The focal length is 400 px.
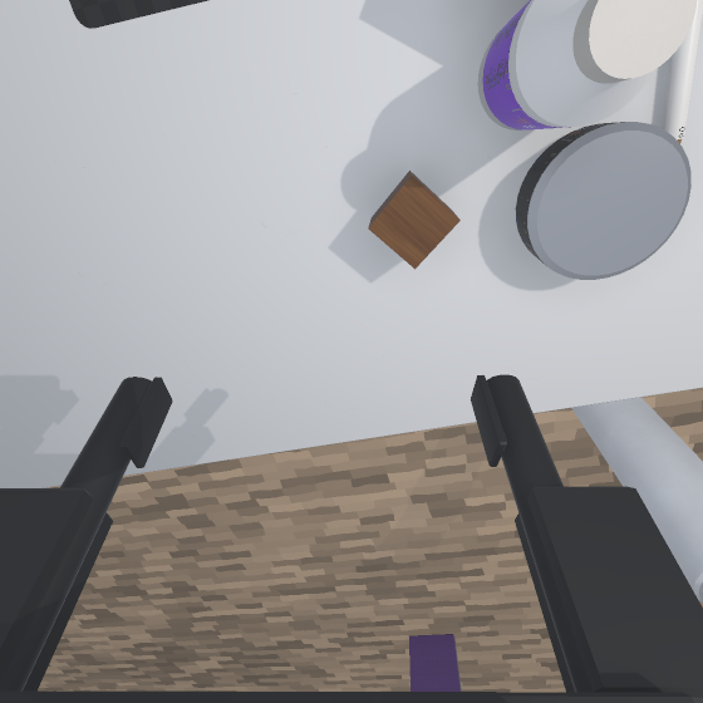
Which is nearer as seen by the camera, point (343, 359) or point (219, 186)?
point (219, 186)

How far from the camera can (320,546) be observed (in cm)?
150.7

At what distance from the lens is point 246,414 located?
0.362m

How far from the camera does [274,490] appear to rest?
1.387 m

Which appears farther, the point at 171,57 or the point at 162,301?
the point at 162,301

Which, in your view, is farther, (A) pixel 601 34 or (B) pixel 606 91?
(B) pixel 606 91

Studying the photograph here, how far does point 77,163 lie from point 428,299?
0.262 m

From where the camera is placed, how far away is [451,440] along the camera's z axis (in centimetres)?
121.2

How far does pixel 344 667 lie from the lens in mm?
1913

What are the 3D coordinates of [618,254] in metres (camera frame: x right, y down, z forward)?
(0.156, -0.057, 0.234)

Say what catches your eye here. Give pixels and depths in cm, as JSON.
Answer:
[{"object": "can", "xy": [603, 198], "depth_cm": 22.1}, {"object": "bottle", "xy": [578, 59], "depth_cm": 13.7}, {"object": "cube", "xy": [413, 220], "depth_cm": 23.3}, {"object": "pen", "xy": [682, 79], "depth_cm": 21.3}]

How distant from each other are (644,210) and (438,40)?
14.9cm

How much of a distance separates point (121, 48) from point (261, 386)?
0.802 feet

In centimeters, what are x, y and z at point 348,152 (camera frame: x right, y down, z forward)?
(-0.2, -12.7, 25.4)

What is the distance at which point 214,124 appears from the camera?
0.254m

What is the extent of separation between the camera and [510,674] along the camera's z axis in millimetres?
1804

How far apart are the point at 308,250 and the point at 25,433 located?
35.3 centimetres

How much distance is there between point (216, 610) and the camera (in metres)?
1.785
